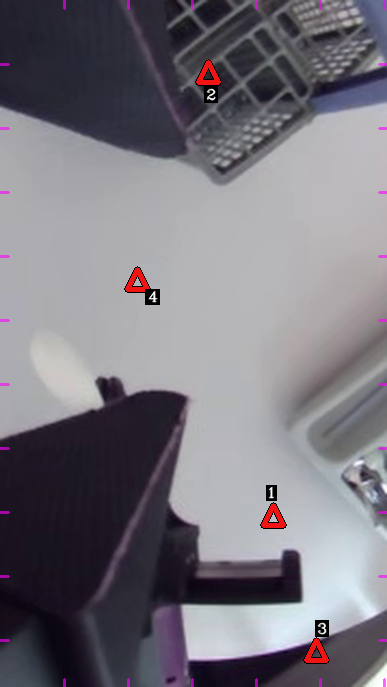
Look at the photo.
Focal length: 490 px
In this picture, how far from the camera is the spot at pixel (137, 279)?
The depth of the spot at pixel (137, 279) is 369 millimeters.
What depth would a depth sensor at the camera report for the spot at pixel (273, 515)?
The spot at pixel (273, 515) is at a depth of 517 millimeters.
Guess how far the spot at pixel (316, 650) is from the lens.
From the viewpoint of this photo, the spot at pixel (316, 650) is 1875 millimeters away.
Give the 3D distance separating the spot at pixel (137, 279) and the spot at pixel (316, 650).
The direct distance between the spot at pixel (137, 279) and the spot at pixel (316, 650) works out to 2168 millimeters.
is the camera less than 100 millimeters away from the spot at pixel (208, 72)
No
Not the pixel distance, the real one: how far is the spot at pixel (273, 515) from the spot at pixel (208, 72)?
distance from the spot at pixel (273, 515) to the spot at pixel (208, 72) is roughly 451 millimeters
